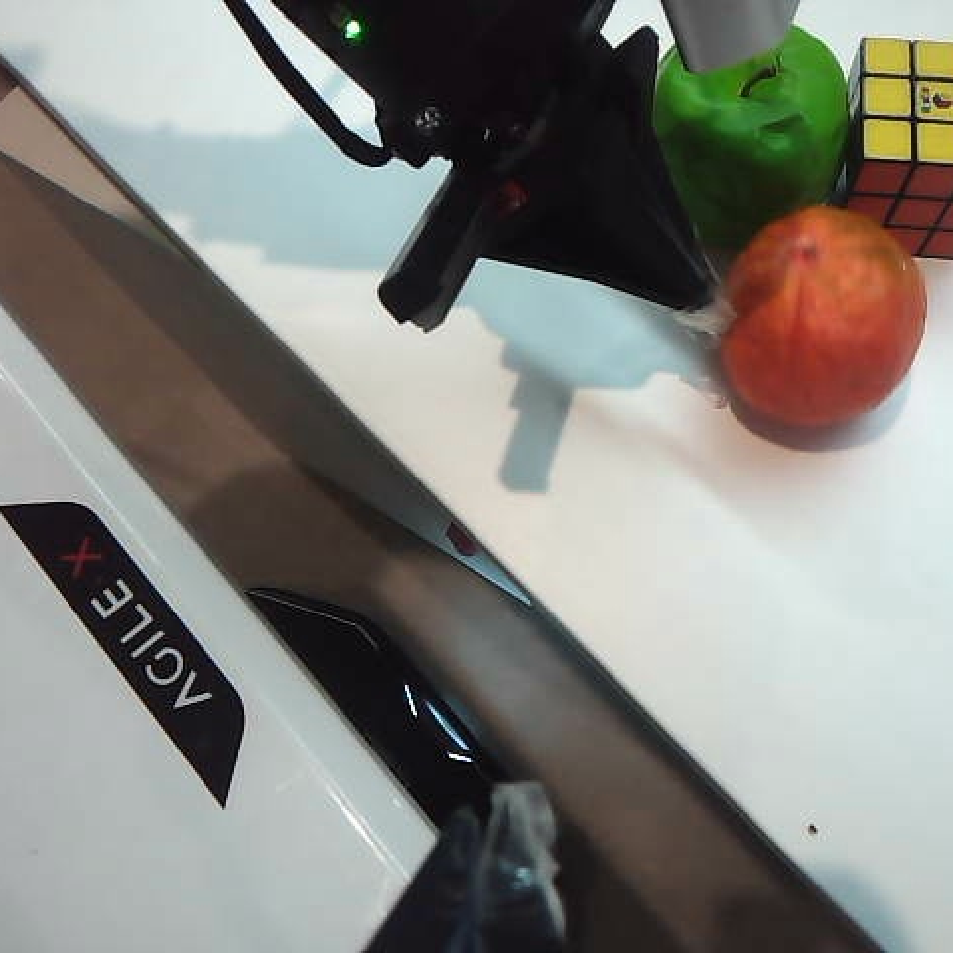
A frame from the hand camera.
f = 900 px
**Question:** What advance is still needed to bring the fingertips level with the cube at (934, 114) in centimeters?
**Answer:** ~28.9 centimetres.

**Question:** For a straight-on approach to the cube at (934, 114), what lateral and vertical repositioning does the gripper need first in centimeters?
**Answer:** 13.4 centimetres right; 2.1 centimetres up.

